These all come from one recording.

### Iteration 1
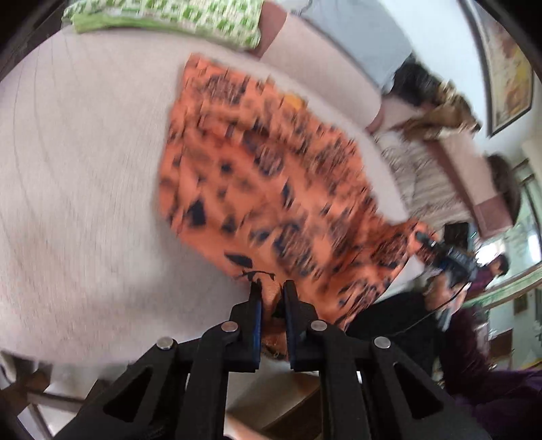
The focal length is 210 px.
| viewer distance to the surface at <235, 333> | 7 centimetres |
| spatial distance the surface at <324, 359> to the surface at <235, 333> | 4 centimetres |
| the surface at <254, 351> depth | 7 centimetres |
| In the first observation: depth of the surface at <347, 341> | 7 centimetres |

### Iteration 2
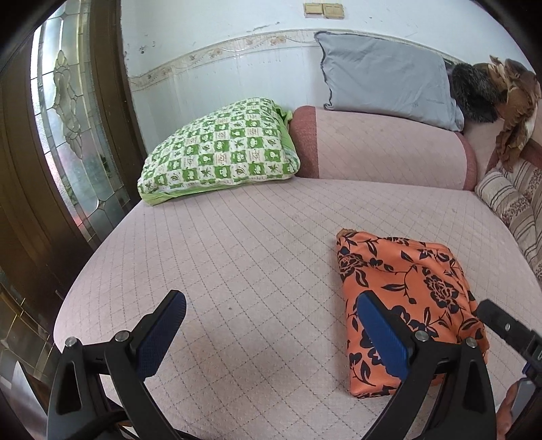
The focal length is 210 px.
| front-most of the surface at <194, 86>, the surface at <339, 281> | The surface at <339, 281> |
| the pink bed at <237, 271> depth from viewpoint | 38 centimetres |
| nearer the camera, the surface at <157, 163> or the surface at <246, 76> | The surface at <157, 163> |
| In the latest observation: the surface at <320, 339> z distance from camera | 26 centimetres |
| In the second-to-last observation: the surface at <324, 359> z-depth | 6 centimetres |

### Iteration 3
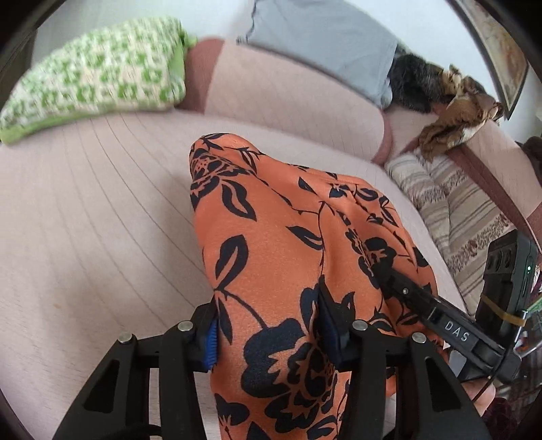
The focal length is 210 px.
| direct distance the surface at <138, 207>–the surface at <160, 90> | 26 centimetres |
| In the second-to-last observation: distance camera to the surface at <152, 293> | 34 centimetres |
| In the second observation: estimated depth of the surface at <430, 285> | 23 centimetres |
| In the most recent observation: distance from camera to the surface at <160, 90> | 31 centimetres |
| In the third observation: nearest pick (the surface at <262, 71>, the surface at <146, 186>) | The surface at <146, 186> |
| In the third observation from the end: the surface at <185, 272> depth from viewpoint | 17 centimetres |
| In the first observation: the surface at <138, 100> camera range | 18 centimetres |
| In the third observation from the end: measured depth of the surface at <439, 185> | 68 centimetres |
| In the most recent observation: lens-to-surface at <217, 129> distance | 41 centimetres |
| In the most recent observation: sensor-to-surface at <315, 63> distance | 46 centimetres |
